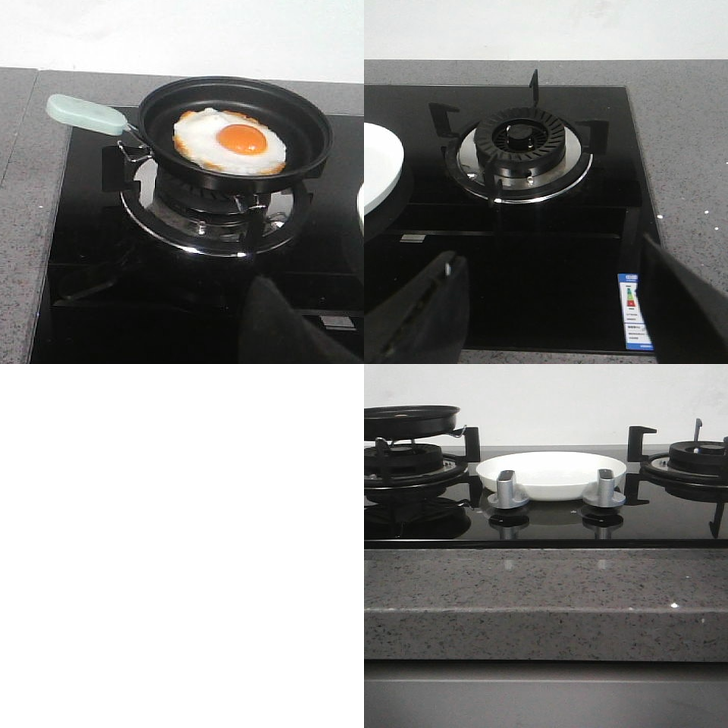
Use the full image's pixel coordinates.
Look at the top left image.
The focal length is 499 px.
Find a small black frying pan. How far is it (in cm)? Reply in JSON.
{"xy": [243, 94], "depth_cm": 48.5}
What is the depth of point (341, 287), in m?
0.404
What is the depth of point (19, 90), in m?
0.649
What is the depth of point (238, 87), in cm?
48.4
